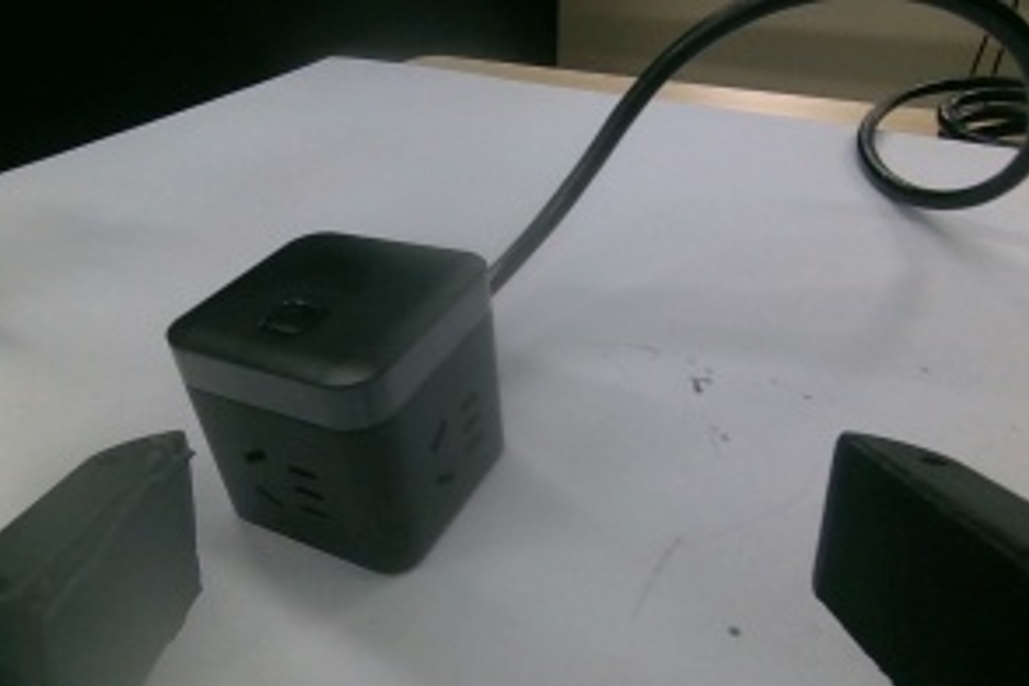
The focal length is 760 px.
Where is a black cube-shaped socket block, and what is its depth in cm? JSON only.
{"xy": [337, 348], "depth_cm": 15.6}
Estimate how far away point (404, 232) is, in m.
0.330
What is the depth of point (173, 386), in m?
0.259
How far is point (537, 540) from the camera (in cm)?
18.4
